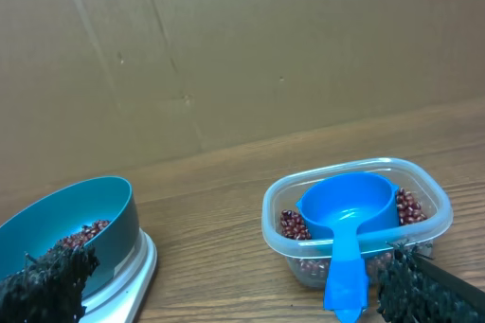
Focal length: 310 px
Which way to the white scale at pixel (x=112, y=304) from the tool tip, left or right?
A: right B: left
=> B: left
From the tips of the fingers, how far is it to the bright blue bowl at pixel (x=97, y=199)?
A: 36.6 cm B: 58.2 cm
=> A: 36.6 cm
What is the distance between the camera and the white scale at pixel (x=112, y=304)?
A: 15.5 cm B: 30.8 cm C: 61.4 cm D: 7.8 cm
=> B: 30.8 cm
Would the gripper still be short of the blue scoop at pixel (x=346, y=206) after advancing 10 cm in the direction it points?
A: Yes B: No
=> A: Yes
